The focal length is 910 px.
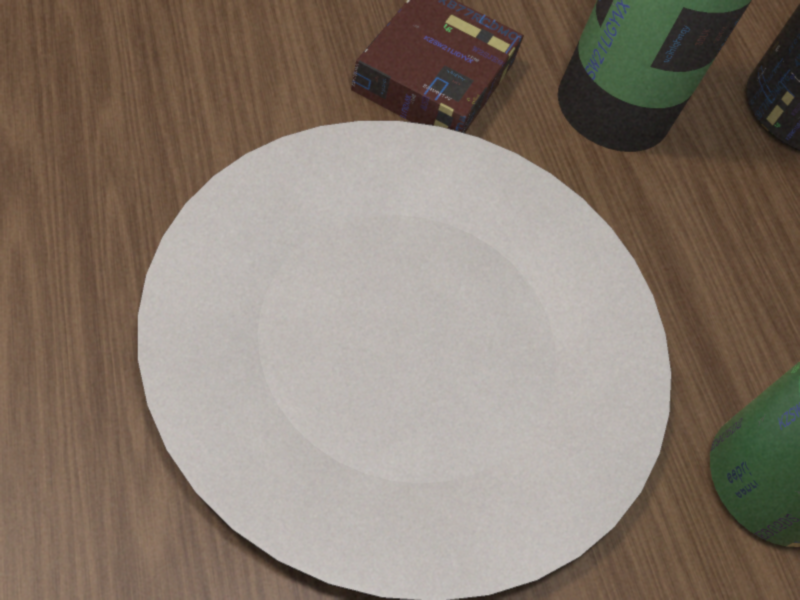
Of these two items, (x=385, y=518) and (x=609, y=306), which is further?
(x=609, y=306)

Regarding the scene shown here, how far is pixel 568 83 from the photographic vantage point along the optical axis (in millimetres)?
564

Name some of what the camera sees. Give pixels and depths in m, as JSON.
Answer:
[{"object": "box", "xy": [436, 63], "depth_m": 0.543}]

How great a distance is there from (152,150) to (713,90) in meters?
0.37

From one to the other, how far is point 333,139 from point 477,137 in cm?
8.4

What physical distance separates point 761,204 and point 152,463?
0.39 m

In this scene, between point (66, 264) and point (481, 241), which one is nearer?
point (66, 264)

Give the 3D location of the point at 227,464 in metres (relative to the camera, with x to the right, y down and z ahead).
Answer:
(-0.077, 0.073, 0.408)

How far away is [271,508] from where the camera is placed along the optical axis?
0.40 meters

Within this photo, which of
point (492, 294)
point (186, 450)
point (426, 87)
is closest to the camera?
point (186, 450)

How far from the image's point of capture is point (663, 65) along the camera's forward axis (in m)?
0.51

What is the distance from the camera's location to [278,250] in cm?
48.1

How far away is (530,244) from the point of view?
1.667ft

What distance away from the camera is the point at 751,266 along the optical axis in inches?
21.22

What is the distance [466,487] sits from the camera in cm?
43.1

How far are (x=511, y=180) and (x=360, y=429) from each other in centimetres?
17.5

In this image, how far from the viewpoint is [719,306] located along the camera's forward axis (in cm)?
52.0

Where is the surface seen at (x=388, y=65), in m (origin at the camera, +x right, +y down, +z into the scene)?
(-0.007, -0.137, 0.535)
